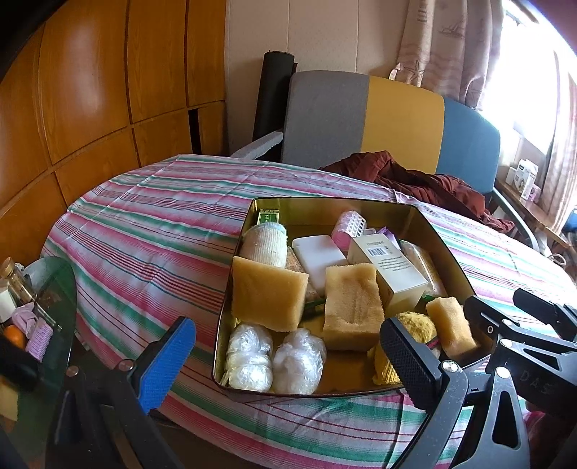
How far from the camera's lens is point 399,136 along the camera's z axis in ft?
2.682

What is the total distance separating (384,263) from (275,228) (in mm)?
130

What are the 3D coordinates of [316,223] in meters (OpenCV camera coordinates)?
(0.050, -0.049, 0.370)

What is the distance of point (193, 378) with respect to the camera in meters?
0.181

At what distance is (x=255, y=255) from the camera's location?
22.6cm

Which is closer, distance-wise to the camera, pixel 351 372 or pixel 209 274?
pixel 351 372

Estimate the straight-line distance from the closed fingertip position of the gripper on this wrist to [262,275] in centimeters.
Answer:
6.7

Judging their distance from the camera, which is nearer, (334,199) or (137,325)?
(137,325)

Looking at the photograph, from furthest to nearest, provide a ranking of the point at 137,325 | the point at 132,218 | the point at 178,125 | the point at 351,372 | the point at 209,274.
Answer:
the point at 178,125 → the point at 132,218 → the point at 209,274 → the point at 137,325 → the point at 351,372

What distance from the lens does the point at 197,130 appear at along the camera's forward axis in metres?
1.031

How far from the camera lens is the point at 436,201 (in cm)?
53.4

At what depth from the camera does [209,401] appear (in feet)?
0.543

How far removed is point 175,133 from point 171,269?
958mm

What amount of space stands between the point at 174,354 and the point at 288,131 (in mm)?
1107

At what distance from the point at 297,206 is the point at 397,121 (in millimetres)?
837

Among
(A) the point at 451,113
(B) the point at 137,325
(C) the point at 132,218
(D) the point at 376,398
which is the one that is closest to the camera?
(D) the point at 376,398

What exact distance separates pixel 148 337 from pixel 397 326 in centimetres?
25.0

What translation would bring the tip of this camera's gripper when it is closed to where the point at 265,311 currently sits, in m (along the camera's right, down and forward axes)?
(-0.019, 0.017, 0.059)

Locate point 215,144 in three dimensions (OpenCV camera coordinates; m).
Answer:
(-0.452, -0.682, 1.228)

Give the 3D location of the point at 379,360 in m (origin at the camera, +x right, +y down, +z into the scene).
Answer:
(0.080, 0.093, 0.164)

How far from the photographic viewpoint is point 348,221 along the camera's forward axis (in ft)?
1.049

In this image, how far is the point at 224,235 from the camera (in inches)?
13.88

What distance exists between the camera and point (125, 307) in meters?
0.233

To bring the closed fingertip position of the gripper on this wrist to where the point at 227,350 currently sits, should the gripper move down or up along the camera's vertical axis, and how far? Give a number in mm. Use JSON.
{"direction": "down", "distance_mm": 48}

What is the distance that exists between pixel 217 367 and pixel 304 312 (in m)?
0.118

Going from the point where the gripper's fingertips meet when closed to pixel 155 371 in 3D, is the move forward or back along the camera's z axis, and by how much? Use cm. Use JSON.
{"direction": "back", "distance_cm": 6.5}

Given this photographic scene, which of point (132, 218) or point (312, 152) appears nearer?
point (132, 218)
